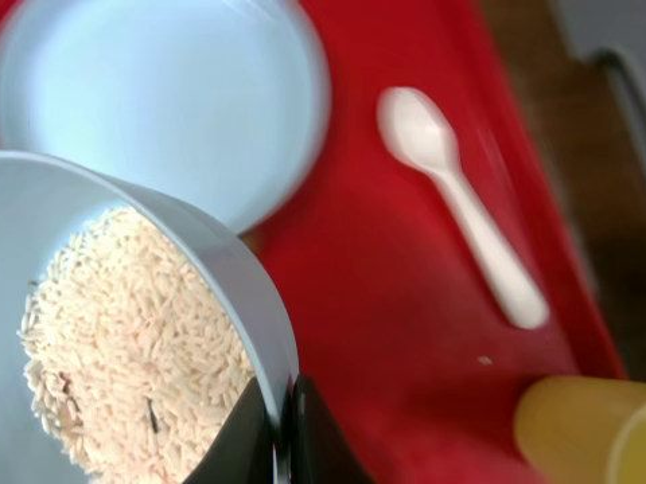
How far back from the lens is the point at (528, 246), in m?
0.272 m
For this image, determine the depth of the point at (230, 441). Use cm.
6.4 cm
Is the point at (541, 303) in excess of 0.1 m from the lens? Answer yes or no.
Yes
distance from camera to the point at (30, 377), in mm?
133 mm
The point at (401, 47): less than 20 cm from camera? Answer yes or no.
No
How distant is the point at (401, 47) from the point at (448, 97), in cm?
4.3 cm
